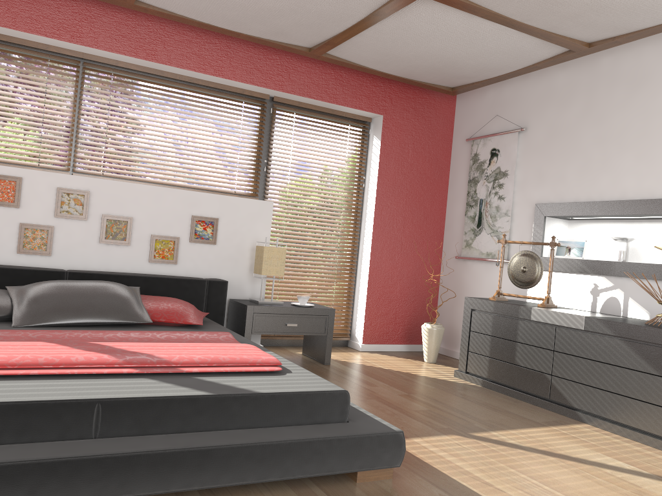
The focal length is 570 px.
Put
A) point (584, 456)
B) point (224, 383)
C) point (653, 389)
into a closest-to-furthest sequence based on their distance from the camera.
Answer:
point (224, 383), point (584, 456), point (653, 389)

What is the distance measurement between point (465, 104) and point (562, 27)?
5.95 feet

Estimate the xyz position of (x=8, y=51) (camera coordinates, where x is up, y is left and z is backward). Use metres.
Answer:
(1.33, 2.19, -3.89)

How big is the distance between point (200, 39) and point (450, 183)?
8.46 feet

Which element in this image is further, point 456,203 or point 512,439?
point 456,203

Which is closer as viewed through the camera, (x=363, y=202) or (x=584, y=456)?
(x=584, y=456)

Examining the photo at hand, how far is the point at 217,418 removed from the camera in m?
1.99

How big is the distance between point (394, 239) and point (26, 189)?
117 inches

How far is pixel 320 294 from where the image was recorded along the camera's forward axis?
200 inches

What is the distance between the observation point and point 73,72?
4.07 meters

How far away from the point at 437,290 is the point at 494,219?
3.12 ft

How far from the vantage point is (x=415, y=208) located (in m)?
5.29

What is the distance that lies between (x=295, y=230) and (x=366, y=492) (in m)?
3.15

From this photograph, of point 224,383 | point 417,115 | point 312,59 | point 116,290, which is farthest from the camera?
point 417,115

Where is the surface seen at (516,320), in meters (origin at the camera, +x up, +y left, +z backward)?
(-0.48, -1.24, -3.83)

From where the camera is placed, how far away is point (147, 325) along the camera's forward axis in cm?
339

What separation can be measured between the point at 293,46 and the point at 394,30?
887mm

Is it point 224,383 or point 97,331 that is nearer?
point 224,383

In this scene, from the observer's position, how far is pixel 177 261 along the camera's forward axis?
4.19m

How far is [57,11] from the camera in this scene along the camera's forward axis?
12.7 ft

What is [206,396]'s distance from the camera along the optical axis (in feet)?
6.50

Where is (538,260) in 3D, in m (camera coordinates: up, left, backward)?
(-0.09, -1.46, -4.02)

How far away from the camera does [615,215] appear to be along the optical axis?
3864 millimetres
